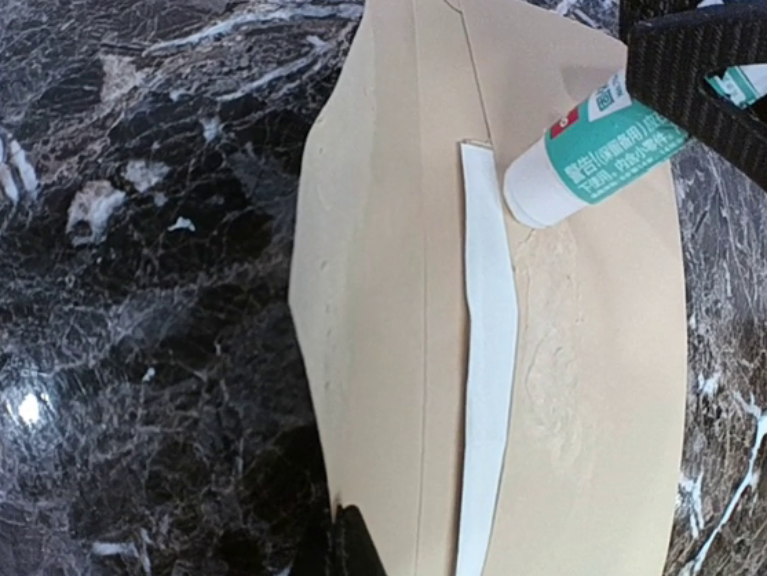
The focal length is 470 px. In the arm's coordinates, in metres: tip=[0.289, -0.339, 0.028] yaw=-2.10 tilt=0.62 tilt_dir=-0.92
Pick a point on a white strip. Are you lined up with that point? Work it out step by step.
White strip: at (492, 299)
Going straight down, the gripper lands at: (321, 505)
Error right in the picture ≈ 0.047 m
Error up in the picture ≈ 0.050 m
Picture right, in the arm's axes = (cos(yaw), sin(yaw)) = (cos(-2.10), sin(-2.10)) = (-0.505, -0.863)
Picture up, in the arm's axes = (-sin(yaw), cos(yaw)) = (0.863, -0.505)
Move = error right × picture right + error up × picture up = 0.047 × (-0.505, -0.863) + 0.050 × (0.863, -0.505) = (0.019, -0.066) m
Goal = tip + move = (0.289, -0.339) + (0.019, -0.066) = (0.308, -0.405) m
Length of the move = √(0.019² + (-0.066)²) = 0.069 m
Lined up (within 0.02 m)? 0.069 ≥ 0.02, so no
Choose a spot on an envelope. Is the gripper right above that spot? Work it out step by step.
Envelope: at (455, 62)
Going straight down, the gripper lands at: (321, 505)
Error right in the picture ≈ 0.043 m
Error up in the picture ≈ 0.121 m
Picture right, in the arm's axes = (cos(yaw), sin(yaw)) = (cos(-2.10), sin(-2.10)) = (-0.505, -0.863)
Picture up, in the arm's axes = (-sin(yaw), cos(yaw)) = (0.863, -0.505)
Move = error right × picture right + error up × picture up = 0.043 × (-0.505, -0.863) + 0.121 × (0.863, -0.505) = (0.083, -0.098) m
Goal = tip + move = (0.289, -0.339) + (0.083, -0.098) = (0.372, -0.437) m
Length of the move = √(0.083² + (-0.098)²) = 0.128 m
Lined up (within 0.02 m)? 0.128 ≥ 0.02, so no
